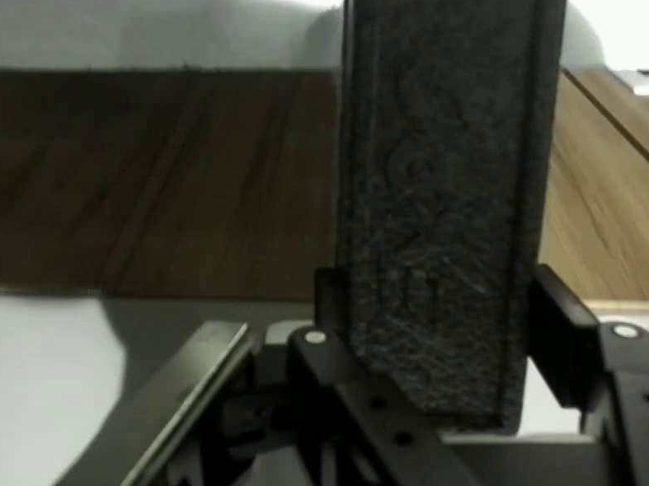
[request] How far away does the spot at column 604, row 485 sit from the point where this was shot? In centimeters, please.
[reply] 8.7
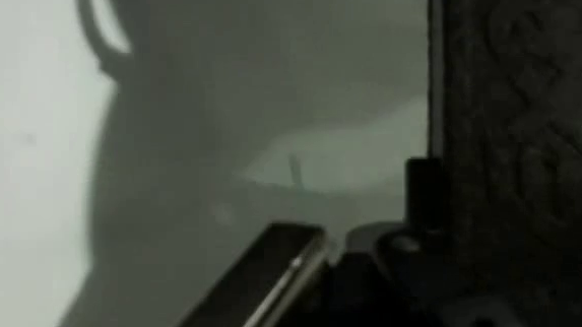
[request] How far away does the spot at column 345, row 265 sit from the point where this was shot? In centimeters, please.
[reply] 12.7
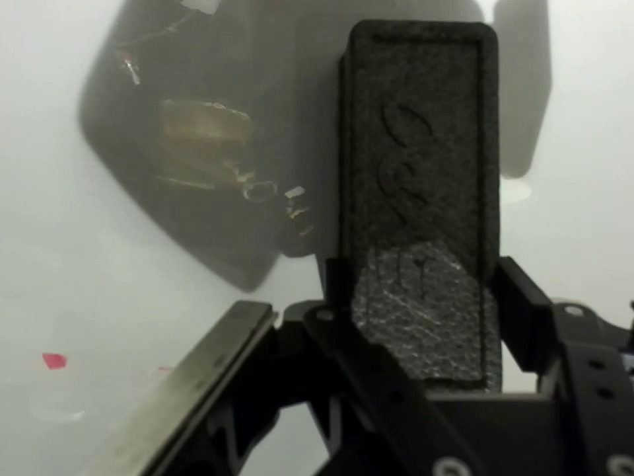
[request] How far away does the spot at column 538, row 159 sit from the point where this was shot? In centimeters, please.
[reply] 18.0
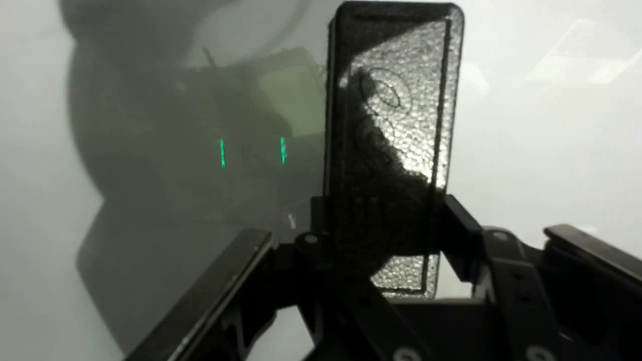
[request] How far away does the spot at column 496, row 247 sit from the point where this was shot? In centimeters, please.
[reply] 11.8
